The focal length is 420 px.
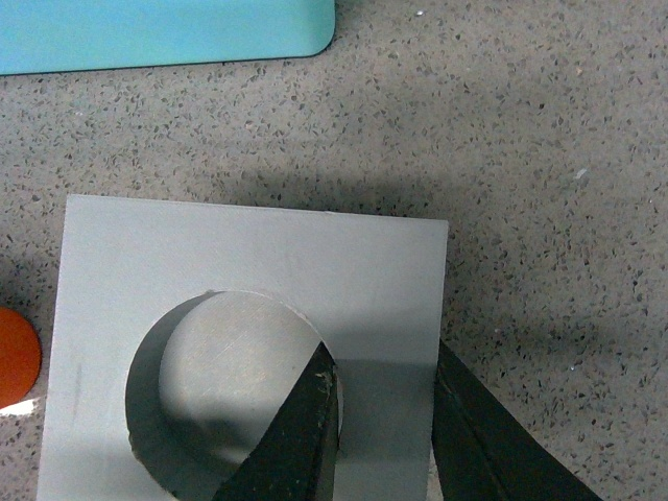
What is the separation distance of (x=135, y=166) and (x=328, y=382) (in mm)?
147

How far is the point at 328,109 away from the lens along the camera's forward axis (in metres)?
0.176

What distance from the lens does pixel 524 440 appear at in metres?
0.067

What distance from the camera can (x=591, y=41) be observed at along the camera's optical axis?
169 millimetres

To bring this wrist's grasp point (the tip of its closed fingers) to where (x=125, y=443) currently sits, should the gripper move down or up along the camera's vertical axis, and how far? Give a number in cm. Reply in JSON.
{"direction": "down", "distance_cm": 1.9}

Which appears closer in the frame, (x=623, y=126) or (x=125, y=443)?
(x=125, y=443)

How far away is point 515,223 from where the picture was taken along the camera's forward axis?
0.167m

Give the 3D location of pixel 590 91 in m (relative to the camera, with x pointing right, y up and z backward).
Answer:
(0.104, 0.067, -0.168)

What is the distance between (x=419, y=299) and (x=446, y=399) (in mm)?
21

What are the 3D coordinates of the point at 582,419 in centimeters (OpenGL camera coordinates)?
(9.7, -6.4, -16.2)

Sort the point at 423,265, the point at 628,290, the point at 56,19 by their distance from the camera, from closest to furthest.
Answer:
the point at 423,265 < the point at 56,19 < the point at 628,290

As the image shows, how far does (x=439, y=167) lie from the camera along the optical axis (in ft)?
0.561

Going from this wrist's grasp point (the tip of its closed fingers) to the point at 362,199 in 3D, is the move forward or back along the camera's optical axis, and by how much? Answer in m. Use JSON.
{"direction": "forward", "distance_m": 0.072}

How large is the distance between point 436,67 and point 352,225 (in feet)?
0.386

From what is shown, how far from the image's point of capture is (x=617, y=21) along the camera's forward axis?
0.169 m

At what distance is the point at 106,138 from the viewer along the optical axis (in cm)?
18.3

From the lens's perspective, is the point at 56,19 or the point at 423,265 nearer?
the point at 423,265

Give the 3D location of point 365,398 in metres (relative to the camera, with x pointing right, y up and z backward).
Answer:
(0.007, -0.030, -0.089)

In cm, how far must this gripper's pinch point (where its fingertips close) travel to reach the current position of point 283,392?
2.3

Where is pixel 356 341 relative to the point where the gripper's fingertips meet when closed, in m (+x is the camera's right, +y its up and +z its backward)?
(-0.003, 0.004, 0.011)

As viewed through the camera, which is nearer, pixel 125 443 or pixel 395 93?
pixel 125 443

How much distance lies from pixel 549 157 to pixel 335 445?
144 mm

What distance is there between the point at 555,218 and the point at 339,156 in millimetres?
91

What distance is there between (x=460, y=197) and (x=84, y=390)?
0.470 feet

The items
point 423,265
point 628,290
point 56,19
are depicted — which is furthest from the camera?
point 628,290

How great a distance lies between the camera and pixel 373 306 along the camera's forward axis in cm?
8.9

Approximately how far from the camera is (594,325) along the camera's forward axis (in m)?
0.163
